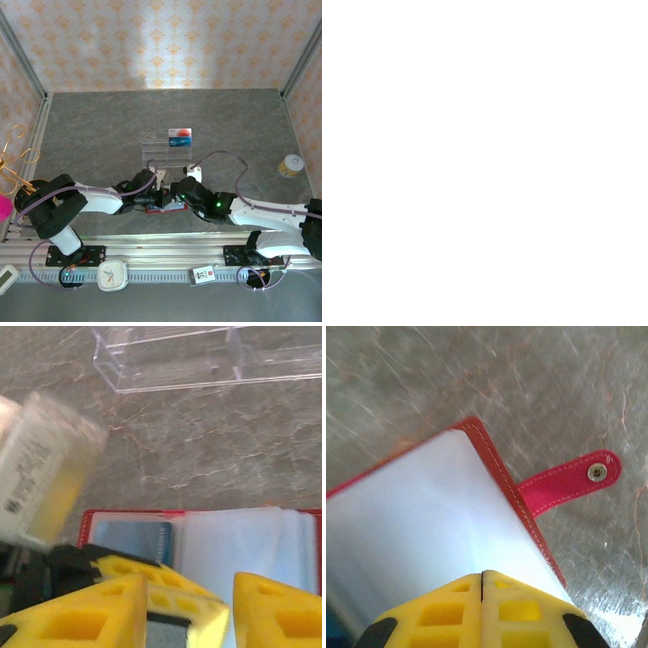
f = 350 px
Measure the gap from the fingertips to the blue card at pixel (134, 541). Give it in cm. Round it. Around 12 centimetres to the blue card at pixel (134, 541).
